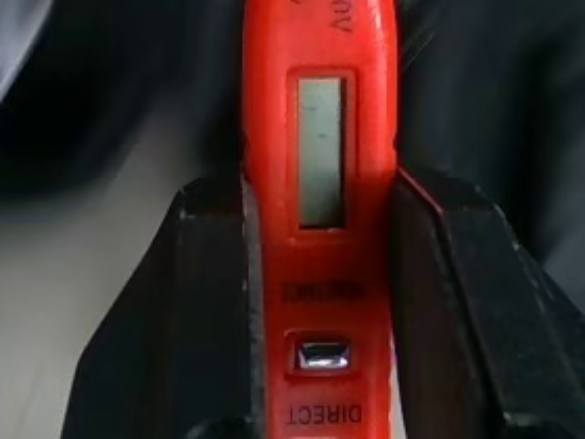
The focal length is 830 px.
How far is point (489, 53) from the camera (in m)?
0.163
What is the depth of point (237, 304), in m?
0.067
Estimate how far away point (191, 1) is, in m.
0.154
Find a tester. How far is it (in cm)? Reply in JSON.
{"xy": [314, 145], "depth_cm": 9.0}
